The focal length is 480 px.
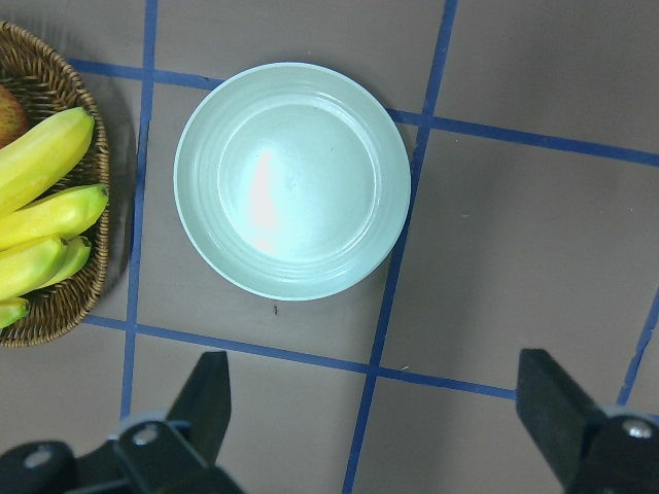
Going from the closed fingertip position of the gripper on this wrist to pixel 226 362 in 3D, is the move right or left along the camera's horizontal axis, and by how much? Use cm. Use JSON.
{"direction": "left", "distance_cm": 4.4}

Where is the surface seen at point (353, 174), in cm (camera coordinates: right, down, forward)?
(1.3, -6.1, 41.2)

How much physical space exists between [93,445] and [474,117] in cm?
50.0

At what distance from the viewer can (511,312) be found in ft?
1.450

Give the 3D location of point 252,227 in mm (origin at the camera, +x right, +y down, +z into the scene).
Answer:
(-75, -15, 427)

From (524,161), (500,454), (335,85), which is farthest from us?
(500,454)

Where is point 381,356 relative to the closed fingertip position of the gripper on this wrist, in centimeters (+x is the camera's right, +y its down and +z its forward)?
(3.0, 6.8, 30.2)

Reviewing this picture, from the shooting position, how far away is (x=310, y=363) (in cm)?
46.7

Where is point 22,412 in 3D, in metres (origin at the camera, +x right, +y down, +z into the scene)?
(-0.330, 0.175, 0.501)

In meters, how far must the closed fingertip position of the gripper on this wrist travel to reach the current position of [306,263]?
0.274

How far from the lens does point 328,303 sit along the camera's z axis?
450 millimetres

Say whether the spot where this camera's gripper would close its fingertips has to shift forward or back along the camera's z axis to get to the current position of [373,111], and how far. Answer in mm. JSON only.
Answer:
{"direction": "forward", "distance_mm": 224}

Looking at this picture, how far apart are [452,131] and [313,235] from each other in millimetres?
148

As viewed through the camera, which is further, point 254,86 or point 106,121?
point 106,121

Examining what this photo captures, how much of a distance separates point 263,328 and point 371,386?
0.119 metres

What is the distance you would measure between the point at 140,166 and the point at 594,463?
1.383ft

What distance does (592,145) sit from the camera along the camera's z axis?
1.317 ft

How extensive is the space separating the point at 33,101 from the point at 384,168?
0.306 m

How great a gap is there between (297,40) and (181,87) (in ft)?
0.346

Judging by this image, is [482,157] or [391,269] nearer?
[482,157]

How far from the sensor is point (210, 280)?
451 mm

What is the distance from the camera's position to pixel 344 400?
0.475m

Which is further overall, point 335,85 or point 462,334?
point 462,334

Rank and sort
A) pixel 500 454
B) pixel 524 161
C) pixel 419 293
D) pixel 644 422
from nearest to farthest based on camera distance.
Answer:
pixel 644 422 < pixel 524 161 < pixel 419 293 < pixel 500 454

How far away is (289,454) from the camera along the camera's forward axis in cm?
49.4

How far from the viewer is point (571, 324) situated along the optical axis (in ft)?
1.450

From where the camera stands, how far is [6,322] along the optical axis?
0.411 m
